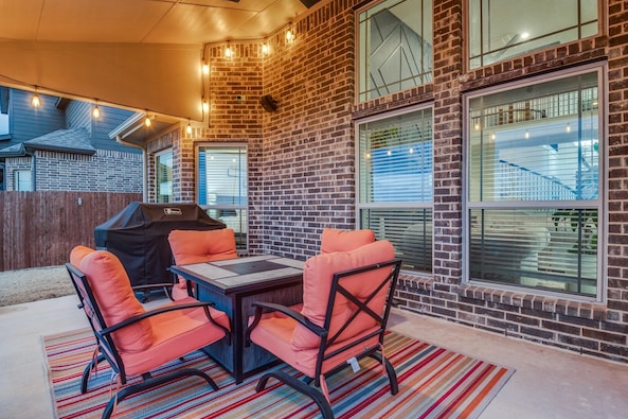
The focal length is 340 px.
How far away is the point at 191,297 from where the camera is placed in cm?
305

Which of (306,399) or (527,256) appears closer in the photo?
(306,399)

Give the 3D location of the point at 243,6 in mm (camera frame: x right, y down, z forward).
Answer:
(-944, -2699, 4549)

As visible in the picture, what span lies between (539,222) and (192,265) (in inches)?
130

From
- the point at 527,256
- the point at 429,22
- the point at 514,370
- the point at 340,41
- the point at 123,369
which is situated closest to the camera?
the point at 123,369

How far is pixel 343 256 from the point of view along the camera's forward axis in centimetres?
189

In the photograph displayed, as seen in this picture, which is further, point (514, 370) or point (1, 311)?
point (1, 311)

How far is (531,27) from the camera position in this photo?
10.3 ft

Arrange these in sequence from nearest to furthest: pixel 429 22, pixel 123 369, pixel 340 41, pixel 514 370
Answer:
1. pixel 123 369
2. pixel 514 370
3. pixel 429 22
4. pixel 340 41

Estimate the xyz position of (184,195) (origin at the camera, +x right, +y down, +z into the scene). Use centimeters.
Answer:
(-223, -24, 587)

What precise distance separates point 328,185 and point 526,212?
244cm

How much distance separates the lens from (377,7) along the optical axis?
433 cm

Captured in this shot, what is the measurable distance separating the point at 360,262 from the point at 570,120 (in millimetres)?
2461

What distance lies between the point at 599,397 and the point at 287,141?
4587 millimetres

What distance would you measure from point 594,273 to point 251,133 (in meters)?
4.92

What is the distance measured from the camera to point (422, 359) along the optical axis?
2718 mm

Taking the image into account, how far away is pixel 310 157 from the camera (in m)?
4.99

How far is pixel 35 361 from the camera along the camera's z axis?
278 cm

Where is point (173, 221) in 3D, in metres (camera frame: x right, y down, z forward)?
(-1.95, 0.16, 4.70)

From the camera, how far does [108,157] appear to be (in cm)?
1011

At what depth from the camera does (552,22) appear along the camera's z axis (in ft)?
9.95

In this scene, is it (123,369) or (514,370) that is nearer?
(123,369)

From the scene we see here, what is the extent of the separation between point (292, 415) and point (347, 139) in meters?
3.35
